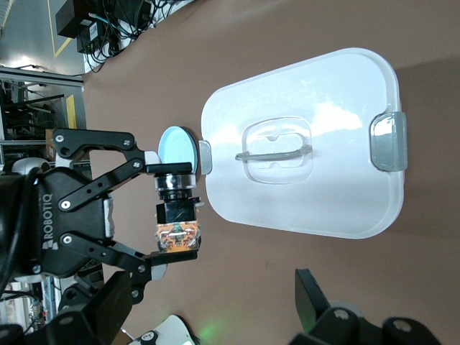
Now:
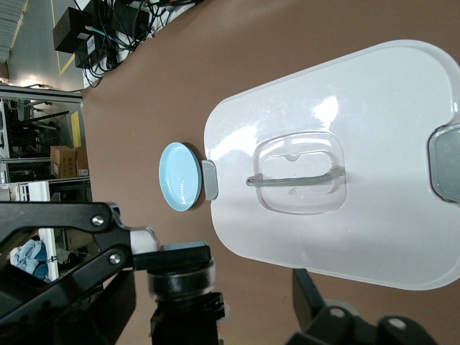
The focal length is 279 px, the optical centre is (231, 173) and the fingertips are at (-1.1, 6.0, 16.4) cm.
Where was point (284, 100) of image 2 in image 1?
[267, 91]
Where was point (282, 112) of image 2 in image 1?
[265, 101]
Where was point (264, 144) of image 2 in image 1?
[251, 127]
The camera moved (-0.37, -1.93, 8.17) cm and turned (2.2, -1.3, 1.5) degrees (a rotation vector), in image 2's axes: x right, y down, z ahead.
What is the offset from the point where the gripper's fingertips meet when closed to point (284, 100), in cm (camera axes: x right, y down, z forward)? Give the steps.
Match in image 1: (267, 91)
Lens distortion: small
Without the rotation = (267, 91) rotated by (-2.2, 1.3, -1.5) degrees = (271, 101)
Shift in x = 271 - 284 = -13 px
Pixels from centre = 271 - 231 = 40 px
Depth = (focal length × move right - pixels from centre × move ahead) / shift = (279 × (-0.37) - 40 × 8.17) / (-13) = (-103.23 - 326.8) / (-13) = -430.03 / (-13) = 33.1 cm
Right of the camera = (x - centre x) × depth / focal length = (284 - 231) × 33.1 / 279 = 6.3 cm
Down from the camera = (y - centre y) × depth / focal length = (100 - 173) × 33.1 / 279 = -8.7 cm
From the fingertips = (right, down, depth) - fingertips = (6.3, -8.7, 33.1) - (-1.1, 6.0, 16.4) = (7.4, -14.7, 16.7) cm
Would the fingertips close on that exact spot? no
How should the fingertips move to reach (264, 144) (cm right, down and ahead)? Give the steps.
Match in image 1: (251, 127)
Lens distortion: small
Without the rotation = (251, 127) rotated by (-2.2, 1.3, -1.5) degrees = (256, 137)
Shift in x = 256 - 264 = -8 px, too small to triangulate
Depth ≈ 36.6 cm
Right of the camera = (x - centre x) × depth / focal length = (264 - 231) × 36.6 / 279 = 4.3 cm
Down from the camera = (y - centre y) × depth / focal length = (144 - 173) × 36.6 / 279 = -3.8 cm
From the fingertips = (right, down, depth) - fingertips = (4.3, -3.8, 36.6) - (-1.1, 6.0, 16.4) = (5.4, -9.8, 20.2) cm
Would the fingertips close on that exact spot? no
